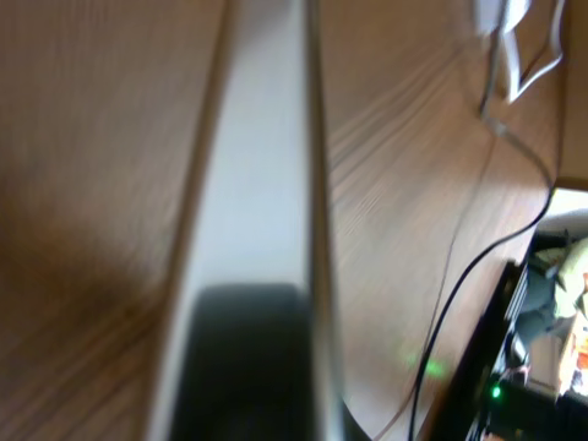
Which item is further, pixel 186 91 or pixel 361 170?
pixel 361 170

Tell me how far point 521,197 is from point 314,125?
1.526 ft

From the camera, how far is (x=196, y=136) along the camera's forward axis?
0.479ft

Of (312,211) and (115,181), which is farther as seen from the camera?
(312,211)

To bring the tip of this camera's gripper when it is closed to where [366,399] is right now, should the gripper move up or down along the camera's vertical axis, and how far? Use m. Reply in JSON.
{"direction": "down", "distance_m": 0.093}

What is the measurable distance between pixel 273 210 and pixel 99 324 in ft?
0.276

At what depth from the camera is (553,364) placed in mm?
2572

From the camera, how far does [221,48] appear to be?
0.486ft

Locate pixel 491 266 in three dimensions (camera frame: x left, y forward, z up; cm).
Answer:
(-23.9, 48.5, -5.6)

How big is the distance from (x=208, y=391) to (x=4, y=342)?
0.075 metres

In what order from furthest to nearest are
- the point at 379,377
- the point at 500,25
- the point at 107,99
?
1. the point at 500,25
2. the point at 379,377
3. the point at 107,99

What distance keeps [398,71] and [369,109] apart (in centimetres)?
4.1

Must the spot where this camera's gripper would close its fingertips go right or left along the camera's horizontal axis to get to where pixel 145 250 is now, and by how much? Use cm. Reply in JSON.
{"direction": "left", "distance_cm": 4.9}

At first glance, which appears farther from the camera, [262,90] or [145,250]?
[262,90]

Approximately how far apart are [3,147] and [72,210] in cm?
2.4

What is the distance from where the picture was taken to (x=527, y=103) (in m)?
0.499

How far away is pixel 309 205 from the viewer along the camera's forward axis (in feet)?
0.653

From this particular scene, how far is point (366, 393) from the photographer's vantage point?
10.99 inches

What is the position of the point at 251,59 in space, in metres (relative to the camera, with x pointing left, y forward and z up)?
(0.017, 0.158, 0.064)

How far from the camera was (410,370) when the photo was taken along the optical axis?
0.337 meters

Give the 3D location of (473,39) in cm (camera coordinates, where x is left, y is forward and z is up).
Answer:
(-15.0, 33.4, 15.1)

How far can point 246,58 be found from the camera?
0.512 ft

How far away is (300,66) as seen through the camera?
0.180 meters

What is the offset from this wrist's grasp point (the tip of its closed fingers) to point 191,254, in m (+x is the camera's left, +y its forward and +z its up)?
(0.036, 0.056, 0.021)

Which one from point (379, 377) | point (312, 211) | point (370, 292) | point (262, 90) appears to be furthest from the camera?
point (379, 377)

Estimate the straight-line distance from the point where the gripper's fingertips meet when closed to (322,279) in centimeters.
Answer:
12.6

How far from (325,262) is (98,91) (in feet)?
0.460
